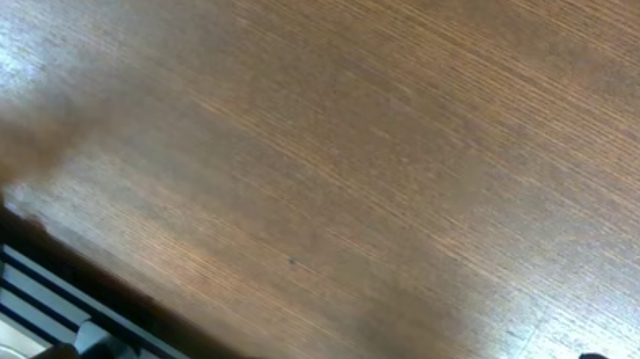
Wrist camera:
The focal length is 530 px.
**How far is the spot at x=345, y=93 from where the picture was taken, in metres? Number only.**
0.315

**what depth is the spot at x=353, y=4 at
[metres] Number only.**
0.304

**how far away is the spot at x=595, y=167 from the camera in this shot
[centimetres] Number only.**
28.6

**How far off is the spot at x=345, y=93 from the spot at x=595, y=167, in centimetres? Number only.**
14.6

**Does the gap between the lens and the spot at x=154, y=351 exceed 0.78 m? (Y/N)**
N

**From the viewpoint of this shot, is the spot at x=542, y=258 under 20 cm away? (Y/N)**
N

